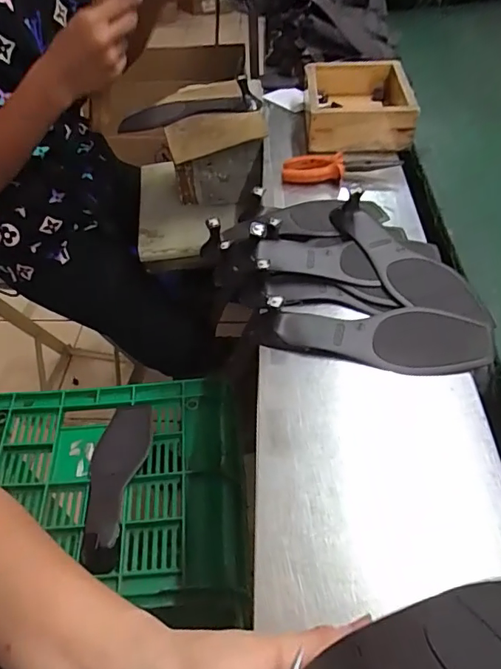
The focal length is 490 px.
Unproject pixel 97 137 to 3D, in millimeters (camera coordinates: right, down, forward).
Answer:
(-284, -364, 900)

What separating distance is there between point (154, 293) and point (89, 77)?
44.6cm

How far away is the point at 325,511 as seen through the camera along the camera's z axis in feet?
1.253

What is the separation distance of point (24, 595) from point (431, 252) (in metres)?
0.518

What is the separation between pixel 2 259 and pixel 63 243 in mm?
119

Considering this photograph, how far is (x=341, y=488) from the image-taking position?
39.3 centimetres

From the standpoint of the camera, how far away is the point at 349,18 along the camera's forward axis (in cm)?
103.1

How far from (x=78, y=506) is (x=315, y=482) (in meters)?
0.389

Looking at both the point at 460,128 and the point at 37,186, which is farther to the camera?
the point at 460,128

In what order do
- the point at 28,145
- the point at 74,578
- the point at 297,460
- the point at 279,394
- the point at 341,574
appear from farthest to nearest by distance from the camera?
the point at 28,145 > the point at 279,394 > the point at 297,460 > the point at 341,574 > the point at 74,578

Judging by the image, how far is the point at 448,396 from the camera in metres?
0.455

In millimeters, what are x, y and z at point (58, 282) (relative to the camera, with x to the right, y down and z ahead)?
(-350, -95, 870)

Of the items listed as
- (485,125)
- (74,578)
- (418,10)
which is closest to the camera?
(74,578)

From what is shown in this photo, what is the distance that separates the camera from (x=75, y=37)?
56.8 centimetres

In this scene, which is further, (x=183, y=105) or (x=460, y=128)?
(x=460, y=128)

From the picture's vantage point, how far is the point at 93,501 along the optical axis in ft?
2.006

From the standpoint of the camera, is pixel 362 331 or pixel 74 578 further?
pixel 362 331

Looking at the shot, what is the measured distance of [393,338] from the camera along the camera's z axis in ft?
1.615

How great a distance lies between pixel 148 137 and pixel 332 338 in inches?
43.78

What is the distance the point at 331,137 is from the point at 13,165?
469 mm

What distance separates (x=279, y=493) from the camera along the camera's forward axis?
1.287ft

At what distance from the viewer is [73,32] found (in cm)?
56.5

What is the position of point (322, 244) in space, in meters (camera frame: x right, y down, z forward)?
(0.083, -0.105, 0.587)
